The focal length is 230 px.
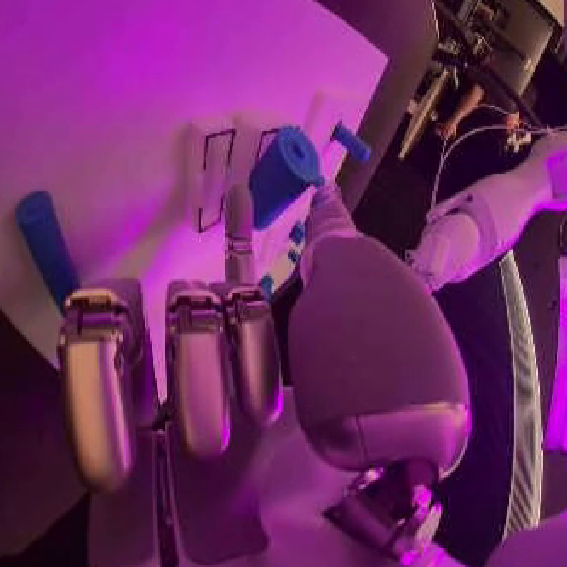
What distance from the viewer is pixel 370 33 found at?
16.1 centimetres

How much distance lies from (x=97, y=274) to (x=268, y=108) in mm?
133

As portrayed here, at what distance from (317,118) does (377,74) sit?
5.29 inches

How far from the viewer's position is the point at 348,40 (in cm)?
14.5

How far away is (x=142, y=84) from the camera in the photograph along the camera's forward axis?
0.221ft

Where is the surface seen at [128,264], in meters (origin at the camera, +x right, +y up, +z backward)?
(-0.092, 0.007, -0.118)

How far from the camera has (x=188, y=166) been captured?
11.4cm

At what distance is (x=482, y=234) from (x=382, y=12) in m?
0.307

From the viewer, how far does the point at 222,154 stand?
0.113 meters

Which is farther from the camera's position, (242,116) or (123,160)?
(242,116)

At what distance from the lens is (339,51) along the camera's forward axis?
148mm

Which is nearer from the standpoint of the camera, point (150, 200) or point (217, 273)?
point (150, 200)

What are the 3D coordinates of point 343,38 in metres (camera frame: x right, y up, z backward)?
(0.049, 0.158, -0.140)

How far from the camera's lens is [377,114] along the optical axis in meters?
0.328

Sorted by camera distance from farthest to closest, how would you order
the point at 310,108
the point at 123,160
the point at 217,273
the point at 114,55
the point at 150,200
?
the point at 217,273
the point at 310,108
the point at 150,200
the point at 123,160
the point at 114,55

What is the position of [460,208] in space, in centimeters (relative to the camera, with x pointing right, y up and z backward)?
(30.0, 9.5, -31.2)

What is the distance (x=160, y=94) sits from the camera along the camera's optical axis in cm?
7.7

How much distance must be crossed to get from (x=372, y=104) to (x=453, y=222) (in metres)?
0.200

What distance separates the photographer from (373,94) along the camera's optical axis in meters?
0.261

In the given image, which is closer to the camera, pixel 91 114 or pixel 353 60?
pixel 91 114

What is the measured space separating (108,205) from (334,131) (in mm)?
215

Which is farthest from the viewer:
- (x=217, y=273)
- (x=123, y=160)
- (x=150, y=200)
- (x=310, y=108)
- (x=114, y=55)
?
(x=217, y=273)
